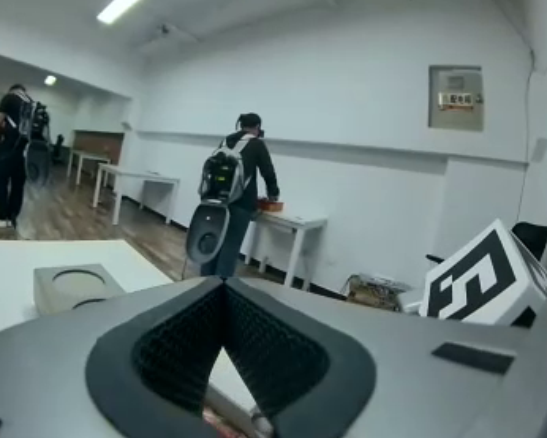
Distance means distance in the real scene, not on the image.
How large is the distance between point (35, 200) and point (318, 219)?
3684 millimetres

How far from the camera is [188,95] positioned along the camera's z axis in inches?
119.35

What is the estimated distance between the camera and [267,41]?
2.34 meters

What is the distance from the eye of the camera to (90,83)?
2.84 meters

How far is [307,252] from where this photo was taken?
2.46m

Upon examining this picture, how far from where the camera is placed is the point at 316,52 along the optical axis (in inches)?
82.59

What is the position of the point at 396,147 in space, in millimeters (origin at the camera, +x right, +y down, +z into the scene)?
(1045, -549, 1911)

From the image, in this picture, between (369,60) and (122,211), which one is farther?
(122,211)

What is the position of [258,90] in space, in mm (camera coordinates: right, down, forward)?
(-130, -1454, 2481)

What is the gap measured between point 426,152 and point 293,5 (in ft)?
6.86

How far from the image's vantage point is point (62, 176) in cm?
420.6

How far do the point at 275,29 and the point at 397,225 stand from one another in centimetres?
246.4

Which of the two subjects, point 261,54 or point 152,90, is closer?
point 261,54

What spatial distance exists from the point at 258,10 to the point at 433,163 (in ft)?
8.23

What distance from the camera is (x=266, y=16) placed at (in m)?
2.28

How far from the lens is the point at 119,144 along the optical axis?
4.06 metres

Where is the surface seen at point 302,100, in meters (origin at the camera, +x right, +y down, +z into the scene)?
(0.334, -1.180, 2.254)

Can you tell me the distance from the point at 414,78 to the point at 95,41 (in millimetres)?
4657

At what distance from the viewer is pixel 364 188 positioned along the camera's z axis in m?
2.15

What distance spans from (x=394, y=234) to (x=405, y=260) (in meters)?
0.23

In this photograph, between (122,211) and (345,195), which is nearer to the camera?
(345,195)
